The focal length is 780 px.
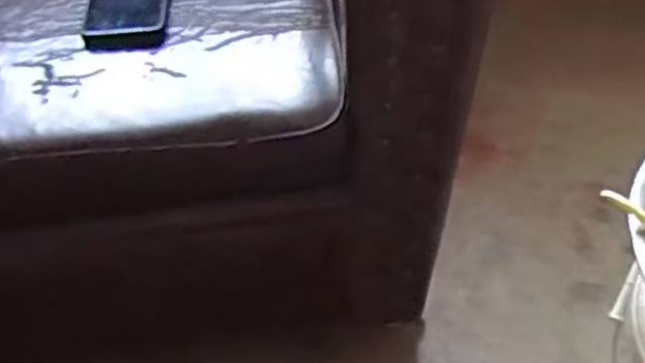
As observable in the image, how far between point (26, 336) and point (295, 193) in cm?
42.9

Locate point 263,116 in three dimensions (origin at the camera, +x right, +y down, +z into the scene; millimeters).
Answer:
(-51, -57, 674)

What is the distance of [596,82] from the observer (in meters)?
1.500

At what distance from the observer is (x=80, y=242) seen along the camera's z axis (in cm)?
94.3

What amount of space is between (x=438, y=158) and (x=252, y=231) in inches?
12.37

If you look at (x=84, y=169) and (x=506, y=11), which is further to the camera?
(x=506, y=11)

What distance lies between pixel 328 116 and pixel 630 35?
1.018 metres

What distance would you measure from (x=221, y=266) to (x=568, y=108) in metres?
0.845

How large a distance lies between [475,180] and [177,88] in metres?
0.597

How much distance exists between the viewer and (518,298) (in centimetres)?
104.8

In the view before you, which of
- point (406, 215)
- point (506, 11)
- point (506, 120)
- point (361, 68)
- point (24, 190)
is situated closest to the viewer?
point (361, 68)

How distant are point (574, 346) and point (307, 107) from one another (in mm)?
518

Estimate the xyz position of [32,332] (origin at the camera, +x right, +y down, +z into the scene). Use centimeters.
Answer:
(-35.8, 18.6, 95.1)

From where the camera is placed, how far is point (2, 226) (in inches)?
34.59

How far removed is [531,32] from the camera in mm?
1502

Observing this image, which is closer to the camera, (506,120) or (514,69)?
(506,120)

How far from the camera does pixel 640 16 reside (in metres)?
1.485

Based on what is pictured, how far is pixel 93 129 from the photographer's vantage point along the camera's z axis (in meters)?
0.653

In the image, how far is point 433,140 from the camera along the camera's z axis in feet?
2.271

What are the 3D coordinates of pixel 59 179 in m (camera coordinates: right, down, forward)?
(-0.299, -0.002, 0.878)

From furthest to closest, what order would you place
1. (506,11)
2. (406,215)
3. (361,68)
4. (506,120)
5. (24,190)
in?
(506,11)
(506,120)
(24,190)
(406,215)
(361,68)

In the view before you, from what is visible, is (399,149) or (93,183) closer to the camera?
(399,149)

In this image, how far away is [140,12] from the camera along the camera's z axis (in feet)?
2.447
